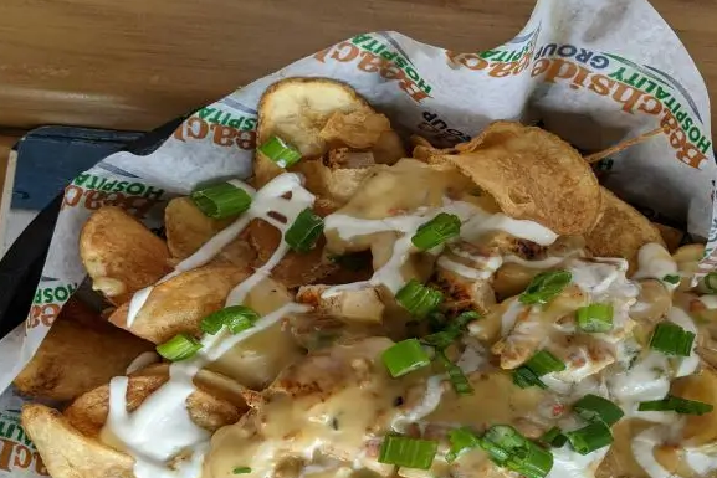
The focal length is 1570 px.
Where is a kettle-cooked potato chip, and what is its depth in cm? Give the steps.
Position in the image: (532, 176)
Edges: (467, 142), (598, 212)
Apparent size = sqrt((598 - 467)**2 + (212 - 142)**2) = 149 px
True size ~ 4.7 cm
Distance = focal length * true size / apparent size = 1570 * 4.7 / 149 = 49.5 cm
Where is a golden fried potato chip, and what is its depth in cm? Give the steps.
Position in the image: (144, 385)
Edges: (65, 410), (239, 396)
Apparent size = sqrt((239 - 65)**2 + (410 - 396)**2) = 175 px
True size ~ 5.4 cm
Distance = focal length * true size / apparent size = 1570 * 5.4 / 175 = 48.4 cm
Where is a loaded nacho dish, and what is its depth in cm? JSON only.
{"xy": [420, 407], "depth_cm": 46.3}
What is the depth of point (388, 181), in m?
0.494
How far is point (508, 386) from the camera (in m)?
0.473
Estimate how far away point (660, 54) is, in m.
0.506
